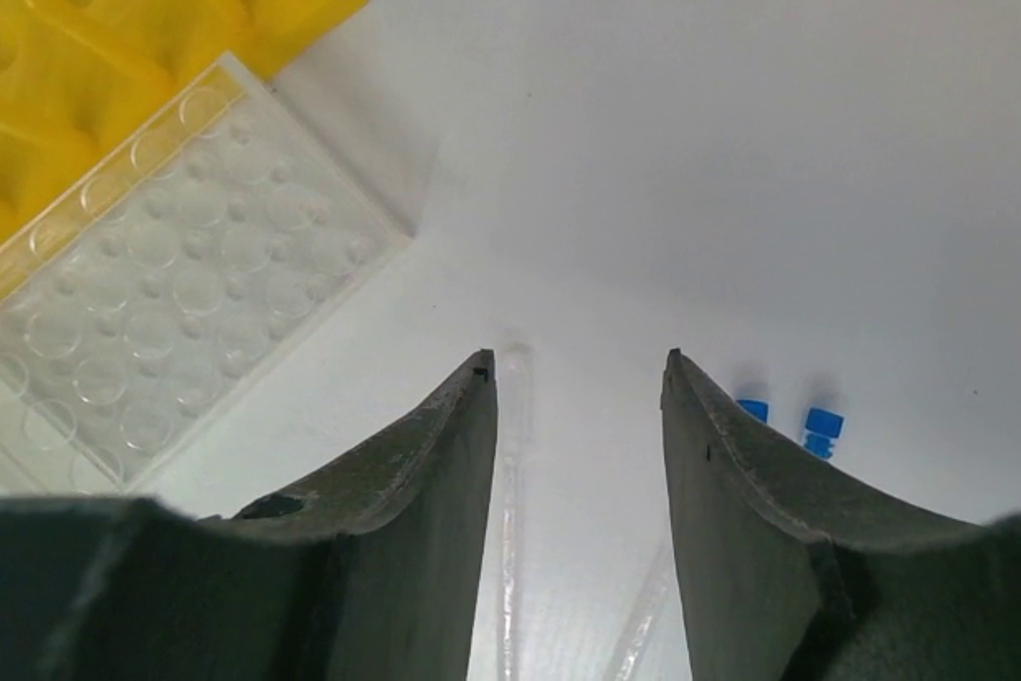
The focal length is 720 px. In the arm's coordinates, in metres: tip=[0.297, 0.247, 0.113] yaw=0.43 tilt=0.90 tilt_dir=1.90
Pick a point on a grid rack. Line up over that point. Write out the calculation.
Grid rack: pixel (180, 336)
Where the gripper would land: (545, 332)
Error right in the image ≈ -0.123 m
Error up in the image ≈ -0.001 m
Image right, in the arm's axes = (cos(yaw), sin(yaw)) = (cos(0.43), sin(0.43)) = (0.909, 0.417)
Image up, in the arm's axes = (-sin(yaw), cos(yaw)) = (-0.417, 0.909)
Move = error right × image right + error up × image up = -0.123 × (0.909, 0.417) + (-0.001) × (-0.417, 0.909) = (-0.111, -0.052) m
Goal = tip + move = (0.297, 0.247) + (-0.111, -0.052) = (0.186, 0.195) m
Length of the move = √((-0.111)² + (-0.052)²) = 0.123 m
Lined up before the move (within 0.02 m)? 0.123 ≥ 0.02, so no
